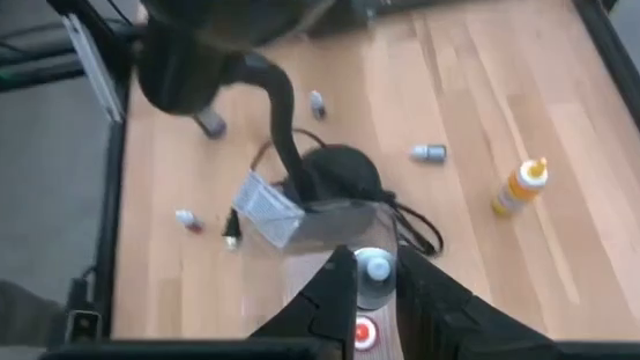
Q1. Is the bottle at (522, 186) more than 70 mm in width?
A1. no

Q2. Based on this photo, what's the distance between the bottle at (522, 186) and the white cap at (379, 266)?
A2. 335 mm

